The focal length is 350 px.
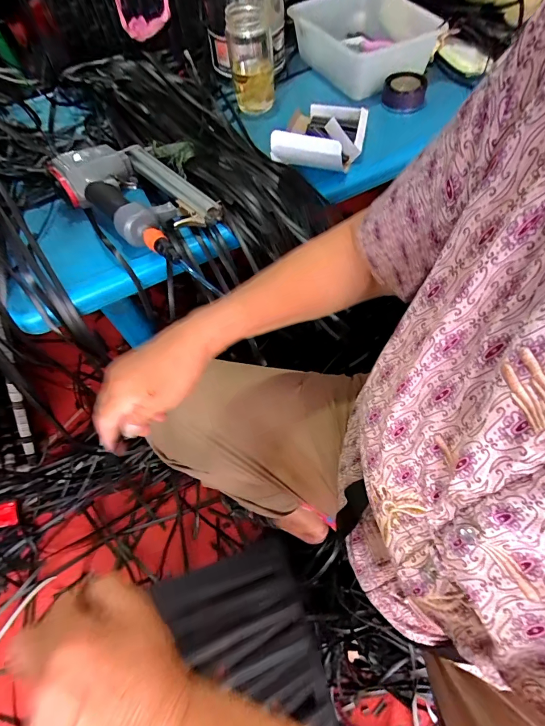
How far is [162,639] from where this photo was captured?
0.781ft

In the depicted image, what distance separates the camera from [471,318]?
0.208 meters

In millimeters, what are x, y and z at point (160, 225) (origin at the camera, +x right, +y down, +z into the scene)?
(-161, -197, 529)

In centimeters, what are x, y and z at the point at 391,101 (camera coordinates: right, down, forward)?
(22.6, -49.1, 68.9)

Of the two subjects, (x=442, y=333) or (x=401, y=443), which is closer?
(x=442, y=333)

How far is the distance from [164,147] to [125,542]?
31.46 inches

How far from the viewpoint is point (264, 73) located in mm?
664

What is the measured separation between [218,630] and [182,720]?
0.086 m

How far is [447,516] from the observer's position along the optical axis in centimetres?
21.8

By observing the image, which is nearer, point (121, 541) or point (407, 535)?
point (407, 535)

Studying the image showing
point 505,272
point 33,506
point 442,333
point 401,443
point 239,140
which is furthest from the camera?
point 33,506

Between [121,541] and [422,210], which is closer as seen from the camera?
[422,210]

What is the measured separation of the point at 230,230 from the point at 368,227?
27.3cm

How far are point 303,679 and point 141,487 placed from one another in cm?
65.8

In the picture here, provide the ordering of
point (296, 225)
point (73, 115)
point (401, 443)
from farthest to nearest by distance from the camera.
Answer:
point (73, 115) > point (296, 225) > point (401, 443)

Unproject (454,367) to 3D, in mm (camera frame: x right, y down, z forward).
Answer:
(116, 4, 222)

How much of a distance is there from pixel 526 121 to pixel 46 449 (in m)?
1.077

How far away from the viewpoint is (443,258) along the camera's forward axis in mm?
228

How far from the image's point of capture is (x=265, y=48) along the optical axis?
0.669 meters

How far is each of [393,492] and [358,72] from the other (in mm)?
811

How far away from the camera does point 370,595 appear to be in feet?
1.143

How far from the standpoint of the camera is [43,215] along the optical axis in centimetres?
60.3

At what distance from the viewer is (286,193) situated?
1.882 ft
